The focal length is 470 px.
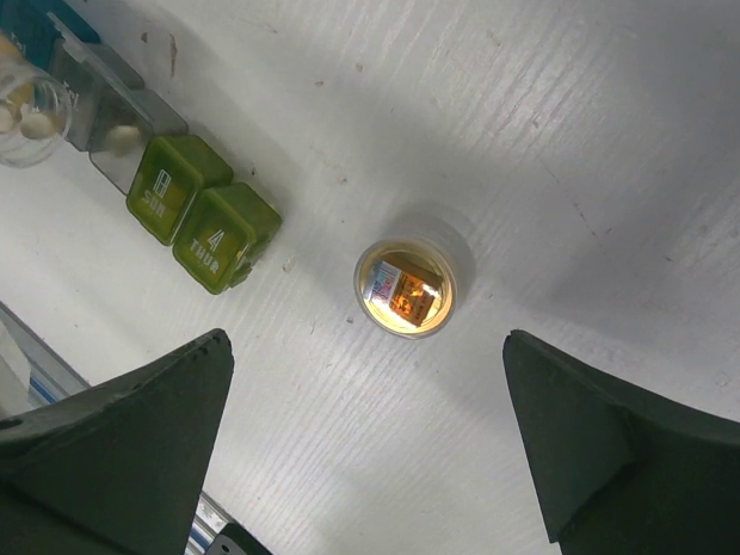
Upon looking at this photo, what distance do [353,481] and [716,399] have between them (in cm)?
16.2

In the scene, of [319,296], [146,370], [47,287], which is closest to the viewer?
[146,370]

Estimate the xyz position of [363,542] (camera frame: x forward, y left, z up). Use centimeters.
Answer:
(24.8, 0.4, -14.4)

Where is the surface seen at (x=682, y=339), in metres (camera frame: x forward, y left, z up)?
(0.145, -0.099, -0.020)

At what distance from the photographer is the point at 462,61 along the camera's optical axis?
14.5 centimetres

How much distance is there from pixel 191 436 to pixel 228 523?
236 millimetres

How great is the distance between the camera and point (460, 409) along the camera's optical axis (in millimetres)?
191

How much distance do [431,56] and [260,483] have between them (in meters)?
0.242

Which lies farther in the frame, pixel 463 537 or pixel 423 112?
pixel 463 537

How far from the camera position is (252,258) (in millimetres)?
191

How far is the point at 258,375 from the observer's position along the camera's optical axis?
0.778 feet

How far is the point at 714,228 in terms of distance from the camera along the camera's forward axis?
0.131 metres

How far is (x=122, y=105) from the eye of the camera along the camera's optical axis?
0.610 ft

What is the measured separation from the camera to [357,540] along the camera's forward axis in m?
0.250

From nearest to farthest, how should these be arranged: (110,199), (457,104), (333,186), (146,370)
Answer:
1. (146,370)
2. (457,104)
3. (333,186)
4. (110,199)

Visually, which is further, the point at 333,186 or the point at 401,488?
the point at 401,488

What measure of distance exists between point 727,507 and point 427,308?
11.1 centimetres

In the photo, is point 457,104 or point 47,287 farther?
point 47,287

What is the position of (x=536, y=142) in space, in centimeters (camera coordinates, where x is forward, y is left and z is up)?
(14.4, -5.2, 4.2)

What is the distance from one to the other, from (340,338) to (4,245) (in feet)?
0.813

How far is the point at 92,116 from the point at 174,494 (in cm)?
16.1

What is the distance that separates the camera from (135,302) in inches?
10.26

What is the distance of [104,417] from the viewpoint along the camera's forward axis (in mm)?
79
